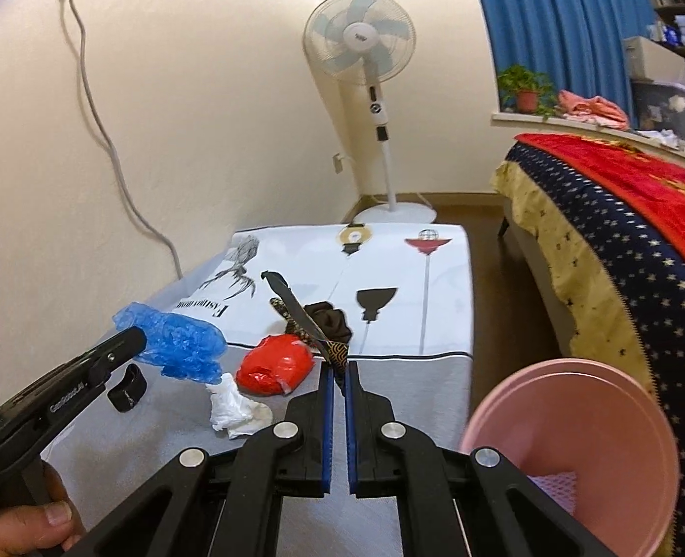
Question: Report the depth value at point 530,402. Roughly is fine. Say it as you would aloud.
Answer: twenty-six centimetres

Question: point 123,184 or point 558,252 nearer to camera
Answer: point 123,184

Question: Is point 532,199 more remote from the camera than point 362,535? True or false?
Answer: true

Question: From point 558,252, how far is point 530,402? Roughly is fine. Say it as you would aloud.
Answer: thirty-nine centimetres

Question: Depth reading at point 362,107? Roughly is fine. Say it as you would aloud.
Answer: one hundred thirty-six centimetres

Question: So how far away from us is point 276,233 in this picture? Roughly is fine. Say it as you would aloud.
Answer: sixty-two centimetres

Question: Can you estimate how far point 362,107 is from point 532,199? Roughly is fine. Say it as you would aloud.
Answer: one hundred four centimetres

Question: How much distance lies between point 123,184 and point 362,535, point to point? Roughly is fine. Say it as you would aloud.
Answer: fifty-four centimetres

